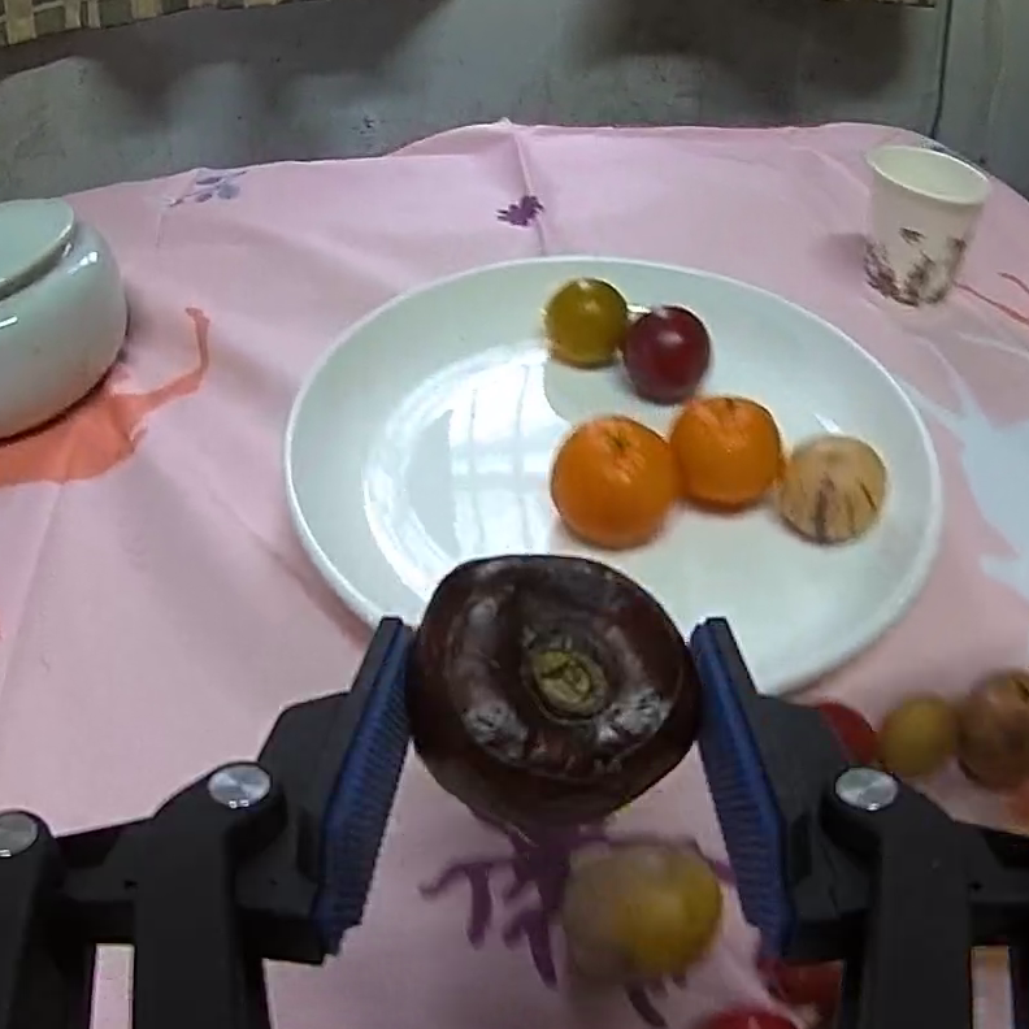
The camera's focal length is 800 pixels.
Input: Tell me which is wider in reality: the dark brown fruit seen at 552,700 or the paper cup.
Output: the paper cup
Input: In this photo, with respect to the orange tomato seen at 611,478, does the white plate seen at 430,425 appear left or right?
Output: left
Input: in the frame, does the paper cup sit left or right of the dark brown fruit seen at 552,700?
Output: right
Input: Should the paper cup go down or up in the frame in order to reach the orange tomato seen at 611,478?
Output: down
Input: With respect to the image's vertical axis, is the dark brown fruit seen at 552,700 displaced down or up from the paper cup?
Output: down
